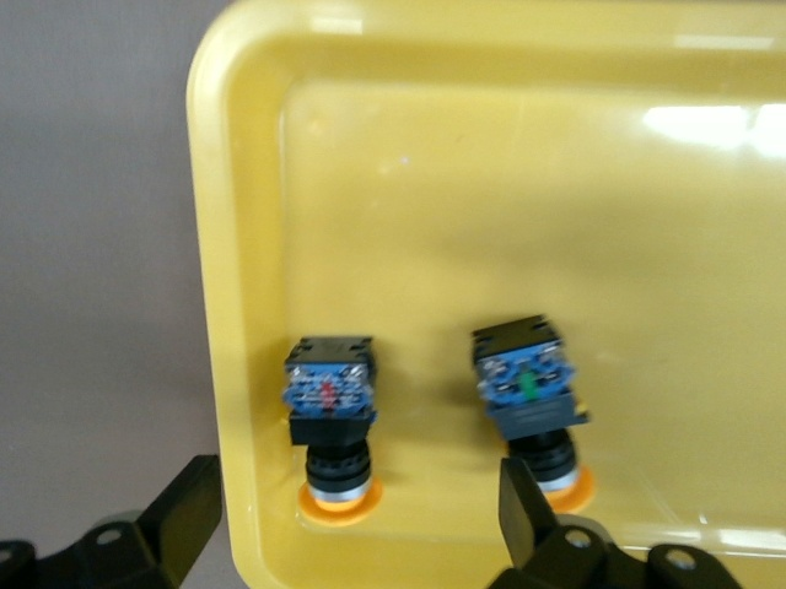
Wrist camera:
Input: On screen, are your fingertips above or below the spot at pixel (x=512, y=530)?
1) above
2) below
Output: 1) above
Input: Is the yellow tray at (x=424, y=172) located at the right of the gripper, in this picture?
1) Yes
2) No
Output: 1) Yes
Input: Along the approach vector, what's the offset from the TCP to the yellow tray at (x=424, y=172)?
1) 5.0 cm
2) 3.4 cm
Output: 2) 3.4 cm
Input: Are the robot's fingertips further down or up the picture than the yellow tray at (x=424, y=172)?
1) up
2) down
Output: 2) down
